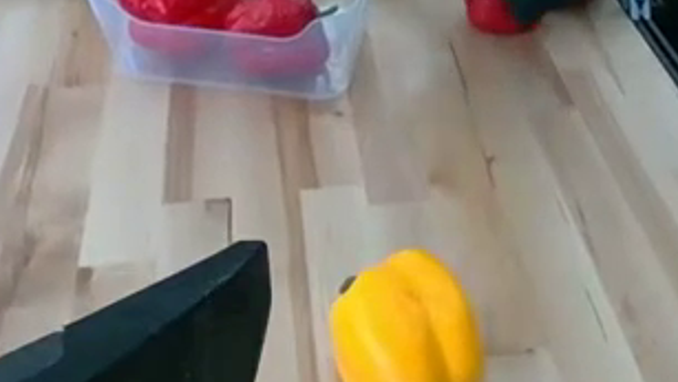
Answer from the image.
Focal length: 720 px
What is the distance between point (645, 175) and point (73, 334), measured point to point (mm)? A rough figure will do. 487 mm
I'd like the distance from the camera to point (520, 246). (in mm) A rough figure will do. 458 mm
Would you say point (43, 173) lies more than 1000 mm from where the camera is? No
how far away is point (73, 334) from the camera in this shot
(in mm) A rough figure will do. 81 mm
